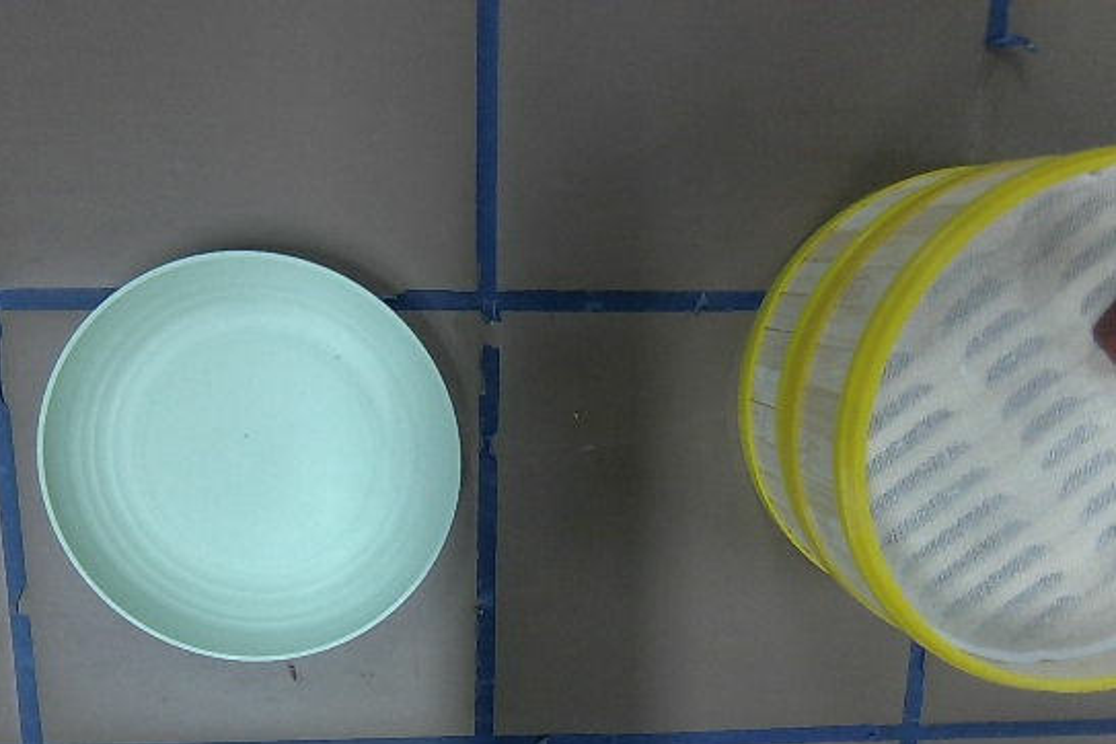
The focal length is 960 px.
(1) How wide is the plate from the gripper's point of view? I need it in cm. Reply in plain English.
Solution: Maybe 20.2 centimetres.
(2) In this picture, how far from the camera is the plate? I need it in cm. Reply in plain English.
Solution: 48.7 centimetres, roughly.
